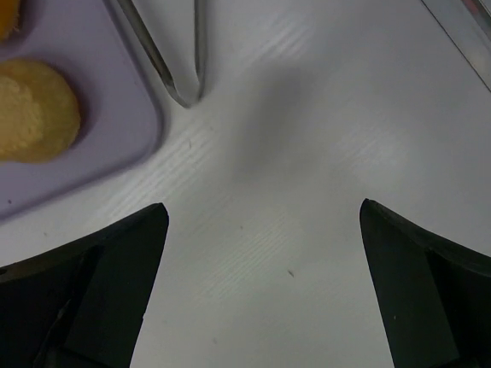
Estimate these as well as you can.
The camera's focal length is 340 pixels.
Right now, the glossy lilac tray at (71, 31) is 18.2 centimetres from the gripper tips.
